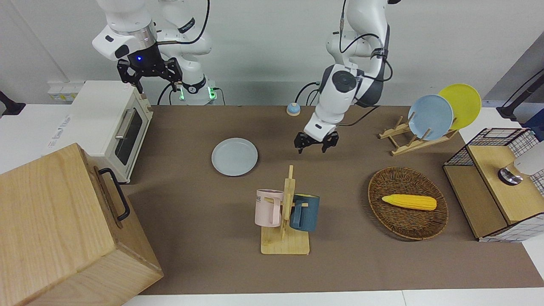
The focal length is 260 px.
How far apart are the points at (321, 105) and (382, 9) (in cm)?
33.4
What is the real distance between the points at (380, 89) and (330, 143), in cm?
26.4
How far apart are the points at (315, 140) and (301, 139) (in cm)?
5.3
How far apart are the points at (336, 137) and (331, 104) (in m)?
0.205
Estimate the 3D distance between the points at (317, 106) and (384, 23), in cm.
30.7
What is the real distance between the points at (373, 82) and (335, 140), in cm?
24.2
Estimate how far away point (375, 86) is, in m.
0.749
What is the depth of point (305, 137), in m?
0.888
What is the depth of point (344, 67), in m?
0.765
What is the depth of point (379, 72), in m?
0.765
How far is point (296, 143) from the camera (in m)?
0.920
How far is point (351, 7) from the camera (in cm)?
77.6
